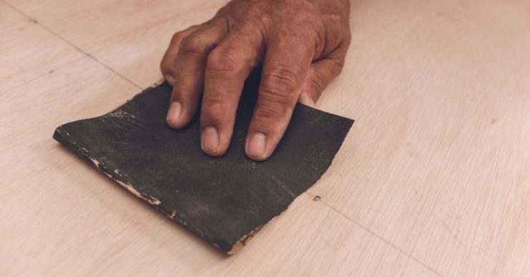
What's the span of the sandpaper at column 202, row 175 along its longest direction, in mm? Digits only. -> 135
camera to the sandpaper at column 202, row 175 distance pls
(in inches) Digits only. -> 10.6
